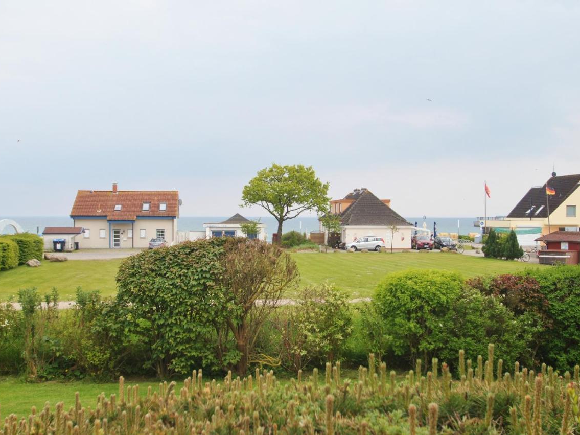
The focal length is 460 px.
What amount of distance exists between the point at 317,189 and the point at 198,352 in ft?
151

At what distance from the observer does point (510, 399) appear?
12.6 feet

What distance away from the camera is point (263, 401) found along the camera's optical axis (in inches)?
150

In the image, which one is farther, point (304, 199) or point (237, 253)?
point (304, 199)

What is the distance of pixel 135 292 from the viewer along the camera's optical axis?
8.21 m

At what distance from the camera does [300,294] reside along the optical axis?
9211 millimetres

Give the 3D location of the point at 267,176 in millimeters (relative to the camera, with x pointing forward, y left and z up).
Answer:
(53106, 2675, 4785)

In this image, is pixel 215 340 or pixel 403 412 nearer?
pixel 403 412

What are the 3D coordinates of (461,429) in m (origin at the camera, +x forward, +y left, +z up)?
(3.42, -1.26, -1.56)

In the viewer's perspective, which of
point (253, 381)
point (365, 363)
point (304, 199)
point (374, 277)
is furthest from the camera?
point (304, 199)

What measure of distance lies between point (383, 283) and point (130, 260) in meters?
4.89

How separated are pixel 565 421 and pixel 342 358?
19.2 feet

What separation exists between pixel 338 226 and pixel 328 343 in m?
37.8

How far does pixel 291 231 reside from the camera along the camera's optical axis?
174 ft

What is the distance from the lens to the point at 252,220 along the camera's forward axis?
55684 millimetres

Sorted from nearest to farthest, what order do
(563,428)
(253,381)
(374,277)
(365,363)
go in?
(563,428), (253,381), (365,363), (374,277)

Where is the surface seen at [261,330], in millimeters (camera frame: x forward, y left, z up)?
(8989, 553, -2223)

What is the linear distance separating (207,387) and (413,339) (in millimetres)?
5590

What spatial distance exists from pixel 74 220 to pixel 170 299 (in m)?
44.4

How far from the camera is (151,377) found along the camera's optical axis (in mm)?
8724

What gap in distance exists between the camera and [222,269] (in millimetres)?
8206

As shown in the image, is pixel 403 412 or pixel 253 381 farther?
pixel 253 381

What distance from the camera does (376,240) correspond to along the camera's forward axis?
43815 mm
